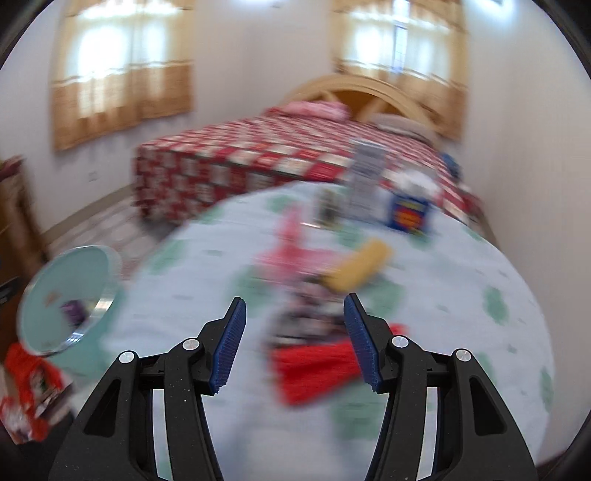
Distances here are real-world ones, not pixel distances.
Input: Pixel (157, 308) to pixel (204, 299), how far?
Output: Somewhere around 5 cm.
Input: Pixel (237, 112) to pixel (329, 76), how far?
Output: Somewhere around 131 cm.
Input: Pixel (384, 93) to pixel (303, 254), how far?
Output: Somewhere around 246 cm.
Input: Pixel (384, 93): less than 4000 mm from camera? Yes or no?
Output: yes
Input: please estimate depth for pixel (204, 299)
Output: Approximately 22 cm.
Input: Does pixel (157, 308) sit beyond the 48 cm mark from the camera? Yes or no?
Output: no
